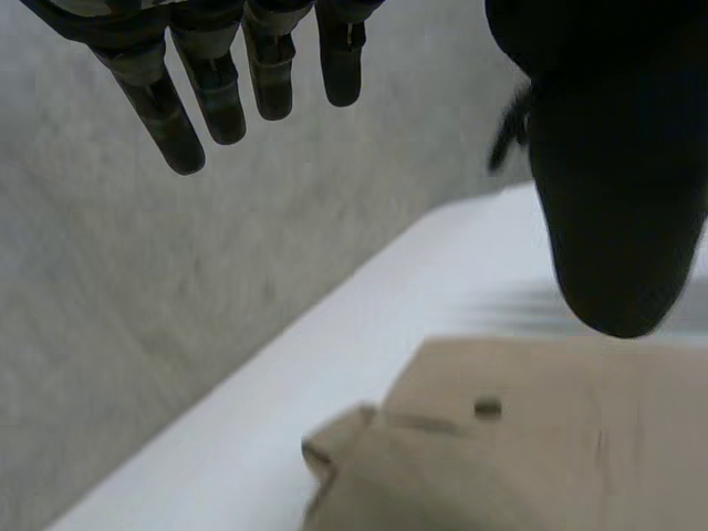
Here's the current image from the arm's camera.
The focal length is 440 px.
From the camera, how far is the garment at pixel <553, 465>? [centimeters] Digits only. 26.3
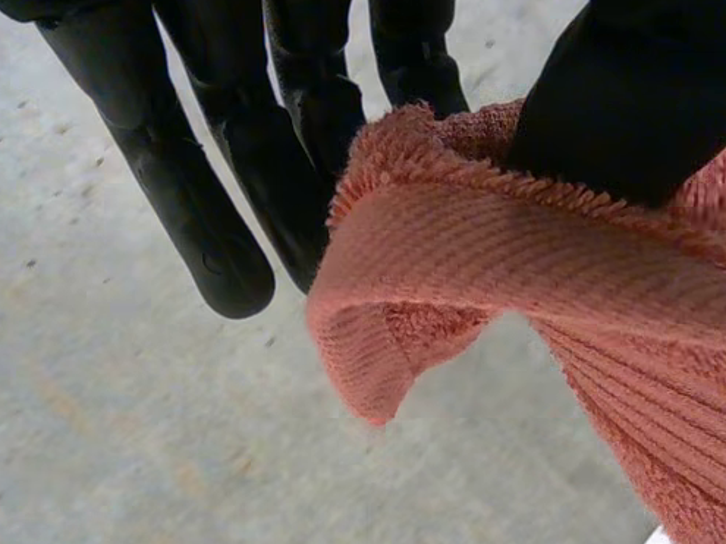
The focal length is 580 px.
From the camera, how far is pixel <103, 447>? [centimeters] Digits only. 63.5
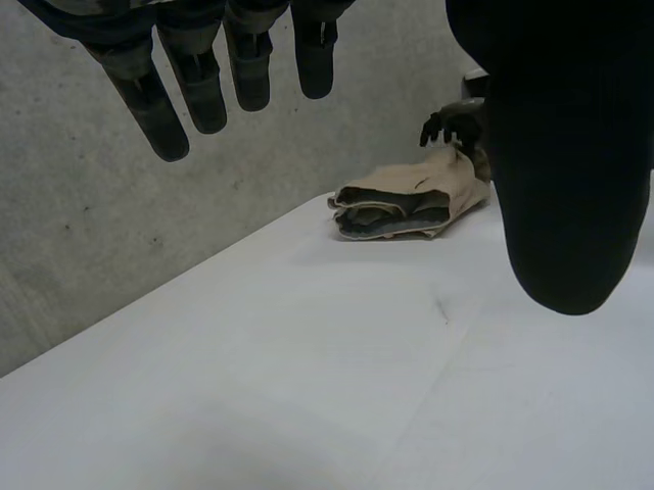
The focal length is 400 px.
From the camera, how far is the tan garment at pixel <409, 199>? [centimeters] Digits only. 58.3
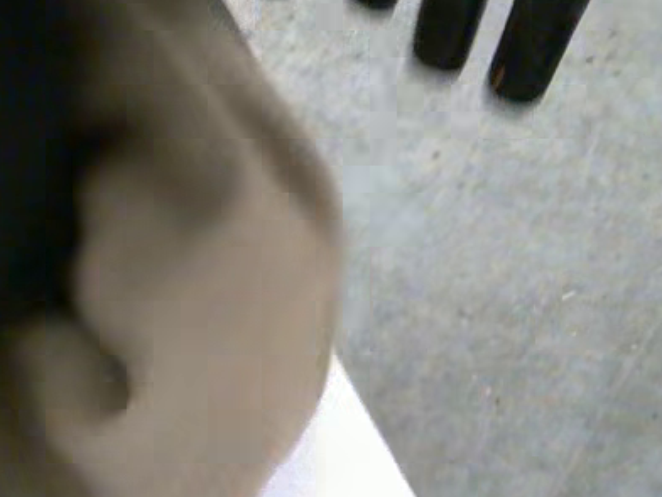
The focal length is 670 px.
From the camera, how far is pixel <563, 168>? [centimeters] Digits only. 62.1
